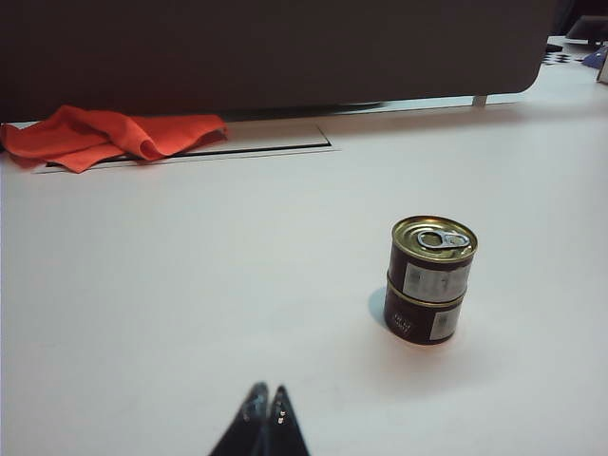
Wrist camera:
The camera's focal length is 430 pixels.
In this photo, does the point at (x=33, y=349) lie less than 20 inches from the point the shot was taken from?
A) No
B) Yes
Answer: B)
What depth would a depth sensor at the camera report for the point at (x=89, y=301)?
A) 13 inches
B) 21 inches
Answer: A)
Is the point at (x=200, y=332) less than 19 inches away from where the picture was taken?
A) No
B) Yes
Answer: B)
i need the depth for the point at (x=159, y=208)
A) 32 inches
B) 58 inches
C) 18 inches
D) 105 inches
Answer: C)
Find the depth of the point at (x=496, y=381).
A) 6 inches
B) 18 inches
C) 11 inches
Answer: C)
